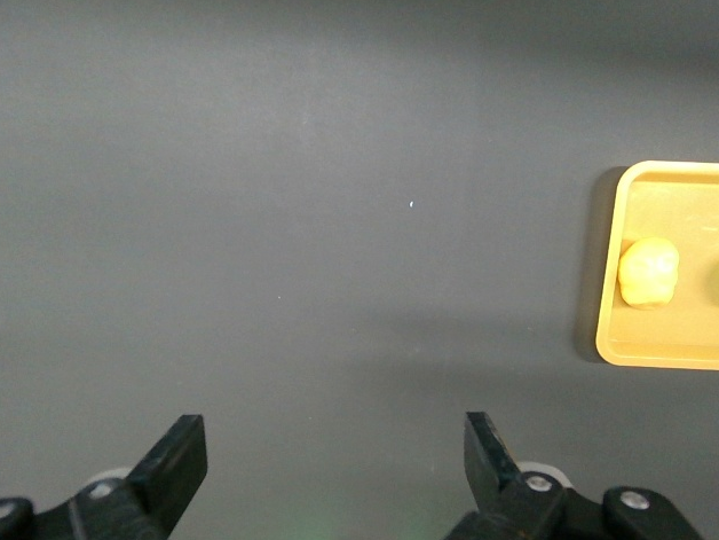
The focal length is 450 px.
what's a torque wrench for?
It tightens a bolt or nut to a set torque.
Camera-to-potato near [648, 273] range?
532 mm.
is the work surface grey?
Yes, it's grey.
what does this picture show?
A gripper's view of a grey surface, with a yellow tray at the right holding a lumpy yellow item.
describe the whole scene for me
A plain grey surface fills most of the view, with a yellow tray cut off by the right edge. A lumpy, rounded yellow object sits in the tray. Two black gripper fingers reach in from the bottom edge.
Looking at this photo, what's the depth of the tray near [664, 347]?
594 mm.
